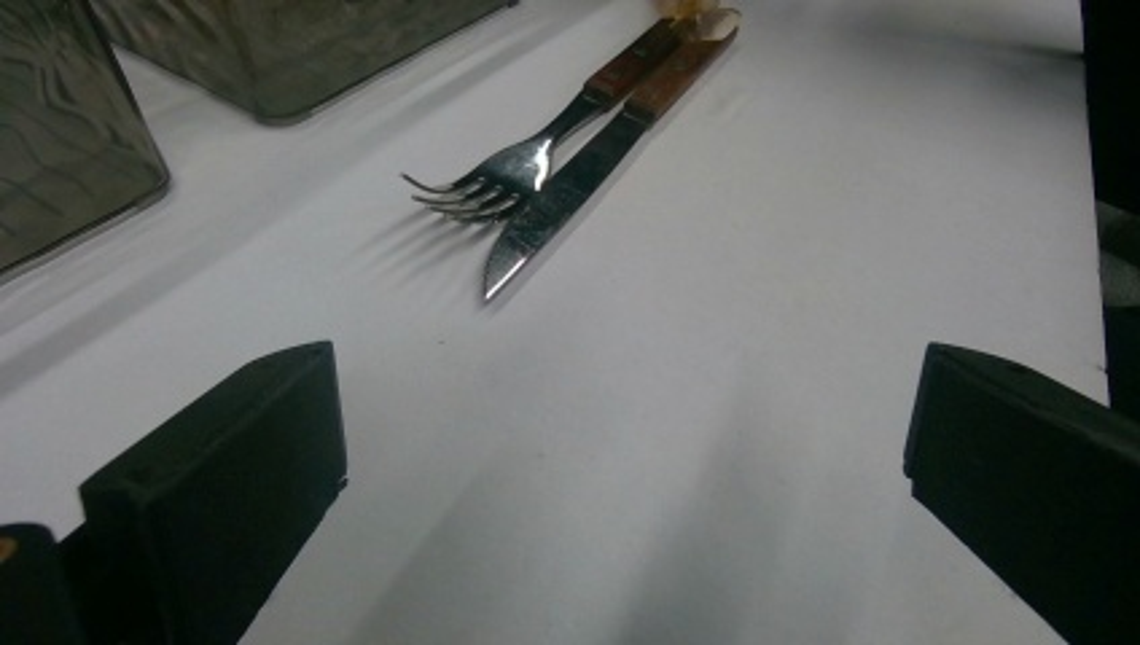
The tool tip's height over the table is 1.3 in.
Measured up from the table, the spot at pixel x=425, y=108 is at 0.0 in.
